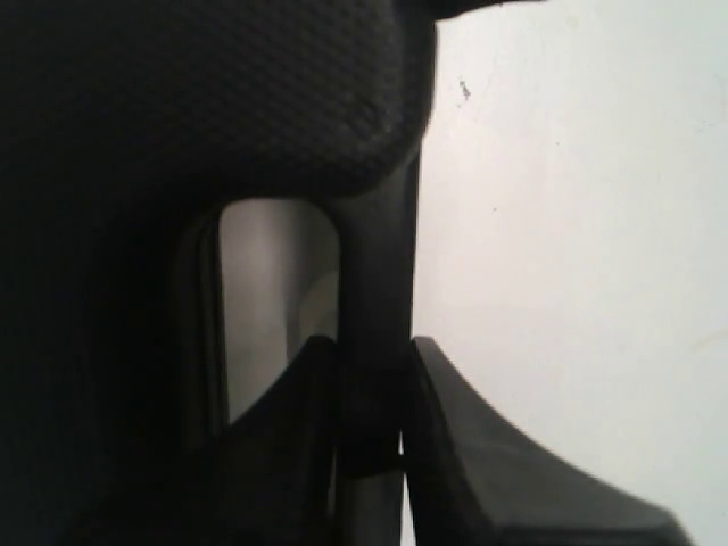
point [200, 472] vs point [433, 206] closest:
point [200, 472]
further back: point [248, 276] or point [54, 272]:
point [248, 276]
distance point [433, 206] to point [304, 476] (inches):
3.5
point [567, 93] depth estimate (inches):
5.4
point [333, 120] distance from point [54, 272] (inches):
1.7
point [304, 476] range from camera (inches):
2.6
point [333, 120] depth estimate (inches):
2.8
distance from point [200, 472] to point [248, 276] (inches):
3.1
